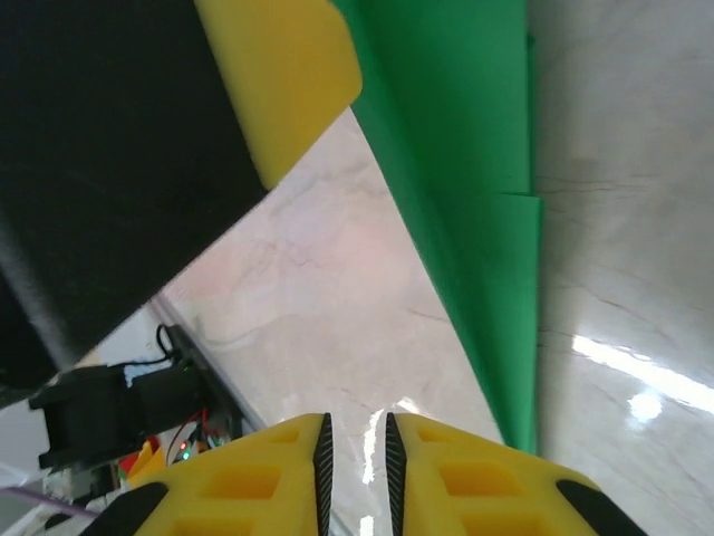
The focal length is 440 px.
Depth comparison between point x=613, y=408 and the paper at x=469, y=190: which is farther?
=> paper at x=469, y=190
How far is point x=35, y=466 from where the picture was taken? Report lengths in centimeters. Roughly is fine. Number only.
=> 34
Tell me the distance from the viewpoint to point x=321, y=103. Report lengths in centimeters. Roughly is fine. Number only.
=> 7
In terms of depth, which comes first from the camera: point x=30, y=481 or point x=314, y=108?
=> point x=314, y=108
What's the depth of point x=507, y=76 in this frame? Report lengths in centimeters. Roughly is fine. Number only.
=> 12
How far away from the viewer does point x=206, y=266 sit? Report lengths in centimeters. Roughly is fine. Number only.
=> 40
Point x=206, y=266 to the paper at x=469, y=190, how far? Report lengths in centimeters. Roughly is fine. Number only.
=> 31
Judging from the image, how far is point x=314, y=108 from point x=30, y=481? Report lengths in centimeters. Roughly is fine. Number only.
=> 42
